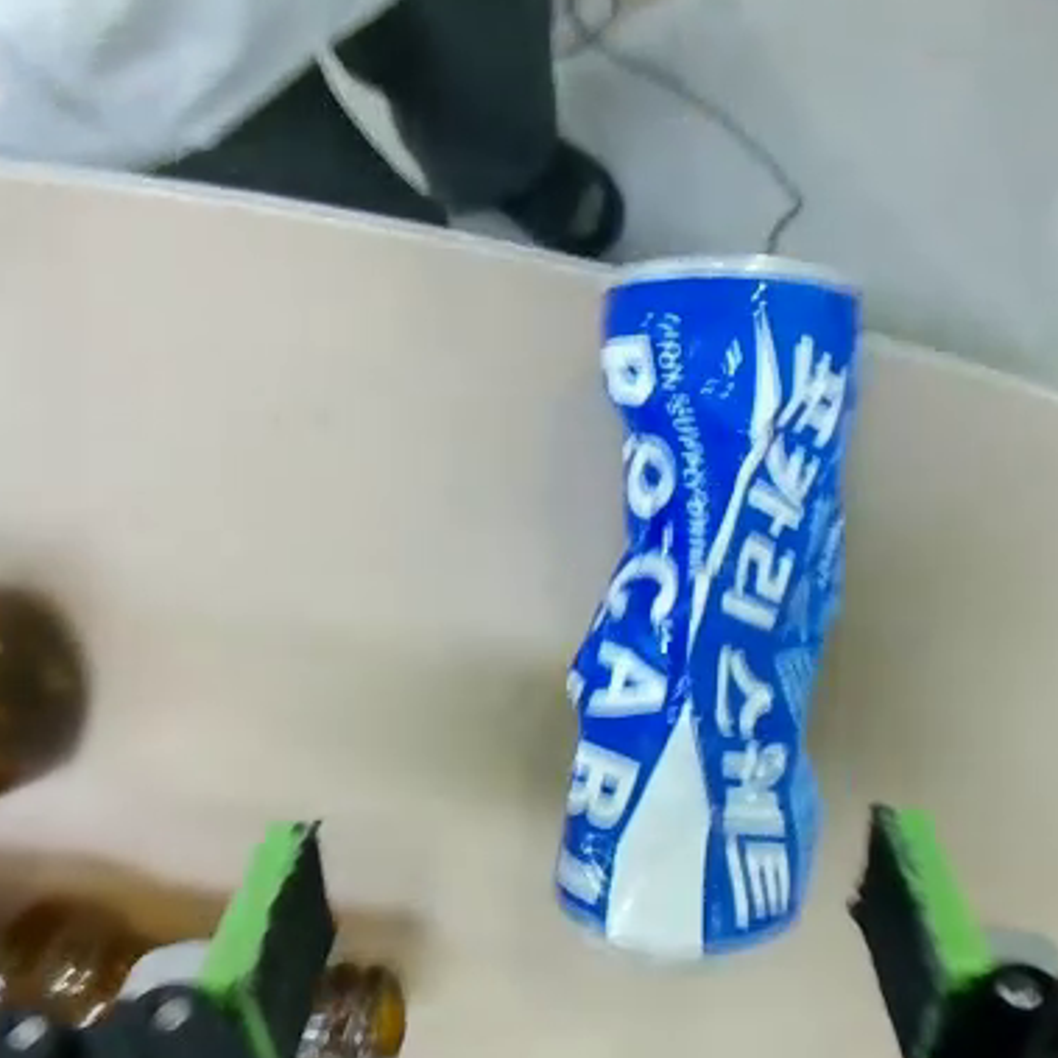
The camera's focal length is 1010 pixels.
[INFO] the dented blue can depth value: 0.182 m
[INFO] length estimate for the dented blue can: 0.129 m
